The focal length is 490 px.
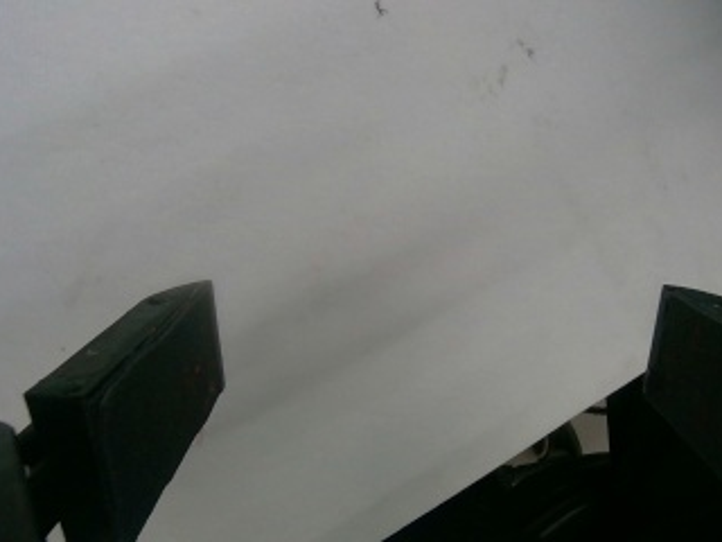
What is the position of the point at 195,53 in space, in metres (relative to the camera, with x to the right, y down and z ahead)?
(-0.052, -0.069, 0.156)

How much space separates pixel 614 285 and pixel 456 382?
0.08 metres

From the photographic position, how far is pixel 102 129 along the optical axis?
152 millimetres

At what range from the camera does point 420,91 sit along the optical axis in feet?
0.57

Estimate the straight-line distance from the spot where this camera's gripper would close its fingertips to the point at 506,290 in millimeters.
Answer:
84

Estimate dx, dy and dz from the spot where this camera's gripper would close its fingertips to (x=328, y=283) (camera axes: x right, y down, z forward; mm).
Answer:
(-26, -3, 57)

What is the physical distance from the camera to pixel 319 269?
0.17 meters

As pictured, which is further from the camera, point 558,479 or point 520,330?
point 558,479

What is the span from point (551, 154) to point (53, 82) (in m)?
0.17

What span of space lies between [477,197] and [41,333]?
0.492 ft

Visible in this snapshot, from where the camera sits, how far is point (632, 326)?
201 millimetres

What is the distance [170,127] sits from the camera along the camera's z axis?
156mm

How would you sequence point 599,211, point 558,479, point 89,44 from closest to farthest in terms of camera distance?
point 89,44 → point 599,211 → point 558,479

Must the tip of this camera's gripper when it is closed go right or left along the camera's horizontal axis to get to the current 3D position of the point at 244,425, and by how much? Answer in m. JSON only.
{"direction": "left", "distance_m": 0.054}

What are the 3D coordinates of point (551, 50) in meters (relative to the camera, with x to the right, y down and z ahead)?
(0.073, -0.084, 0.183)

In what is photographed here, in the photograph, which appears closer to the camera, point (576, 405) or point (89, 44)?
point (89, 44)

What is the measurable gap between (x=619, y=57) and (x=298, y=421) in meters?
0.19

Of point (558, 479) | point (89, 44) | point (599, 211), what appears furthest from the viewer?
point (558, 479)

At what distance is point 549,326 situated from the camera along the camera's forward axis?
19.2cm

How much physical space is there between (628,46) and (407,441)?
0.18 m

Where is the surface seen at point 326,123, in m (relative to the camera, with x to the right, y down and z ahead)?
(-0.012, -0.050, 0.166)

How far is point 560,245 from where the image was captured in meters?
0.19

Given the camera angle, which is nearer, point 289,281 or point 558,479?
point 289,281

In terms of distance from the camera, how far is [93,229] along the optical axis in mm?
153

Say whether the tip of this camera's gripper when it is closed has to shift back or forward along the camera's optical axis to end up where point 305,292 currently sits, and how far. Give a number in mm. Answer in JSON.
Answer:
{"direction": "forward", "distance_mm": 56}

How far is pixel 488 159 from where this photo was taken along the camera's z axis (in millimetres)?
180
